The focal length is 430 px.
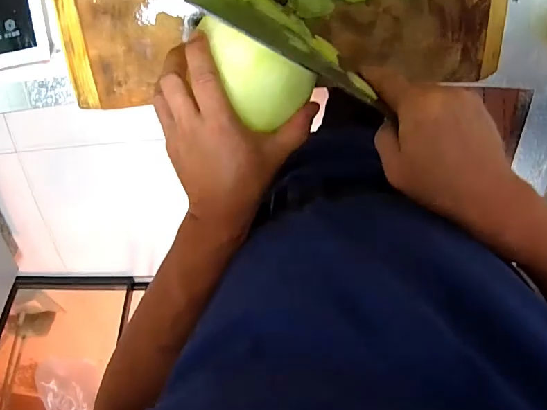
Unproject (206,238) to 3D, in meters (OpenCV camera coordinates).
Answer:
(-0.056, 0.028, 0.352)

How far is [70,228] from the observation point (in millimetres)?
1779

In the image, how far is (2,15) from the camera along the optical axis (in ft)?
1.26

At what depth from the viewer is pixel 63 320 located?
1.99 meters

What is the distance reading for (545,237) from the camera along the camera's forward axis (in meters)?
0.25

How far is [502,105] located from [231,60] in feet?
1.83

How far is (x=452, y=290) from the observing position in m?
0.22

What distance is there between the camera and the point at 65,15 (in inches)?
14.59

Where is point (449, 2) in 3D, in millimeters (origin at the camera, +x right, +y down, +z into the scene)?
(185, -214, 387)

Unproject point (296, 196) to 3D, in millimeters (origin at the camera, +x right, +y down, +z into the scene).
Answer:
(20, -7, 367)

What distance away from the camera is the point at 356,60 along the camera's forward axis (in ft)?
1.41

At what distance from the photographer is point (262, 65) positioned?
1.057 ft

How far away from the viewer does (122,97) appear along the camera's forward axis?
17.25 inches
